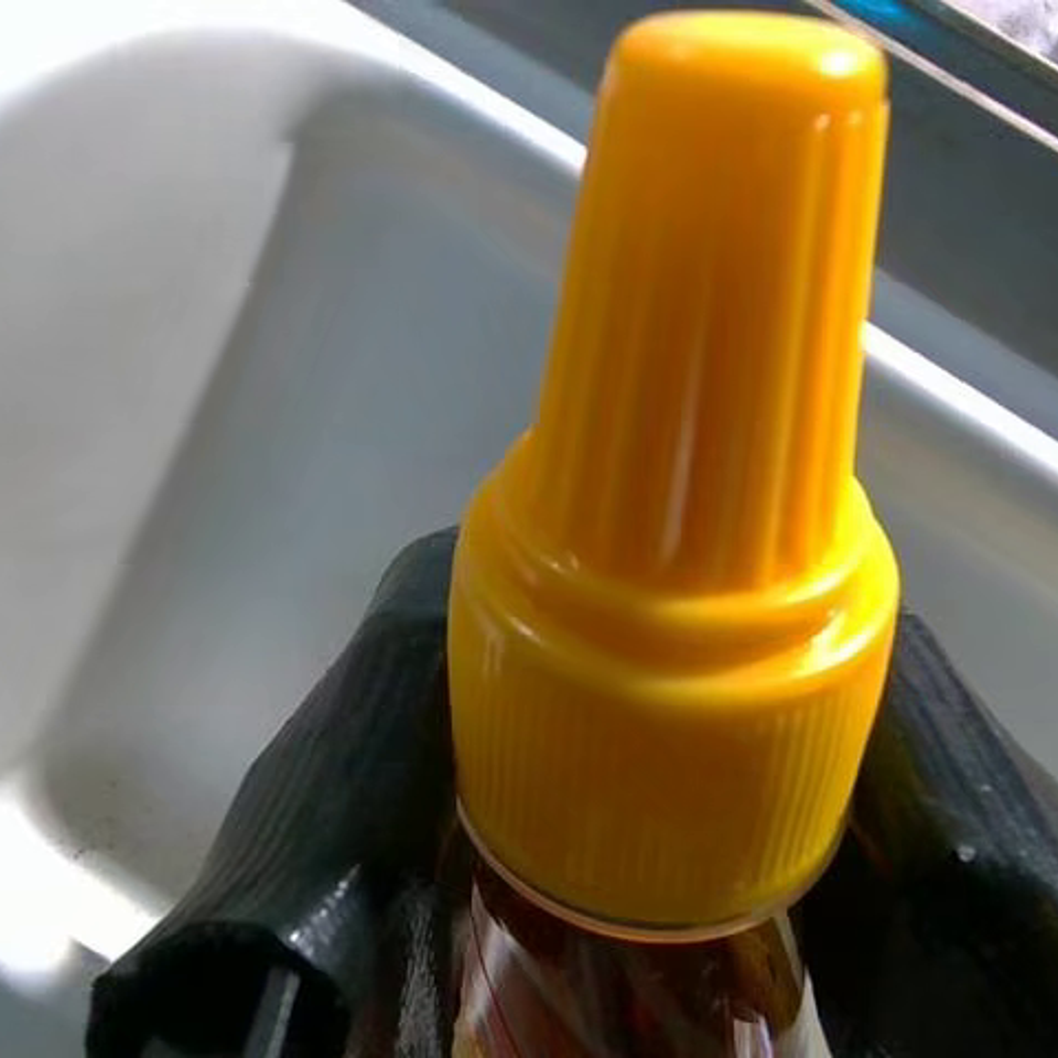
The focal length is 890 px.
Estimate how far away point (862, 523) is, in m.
0.061
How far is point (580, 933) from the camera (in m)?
0.064
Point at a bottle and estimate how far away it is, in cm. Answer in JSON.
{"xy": [686, 571], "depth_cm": 5.4}
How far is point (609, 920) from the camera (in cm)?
6.1
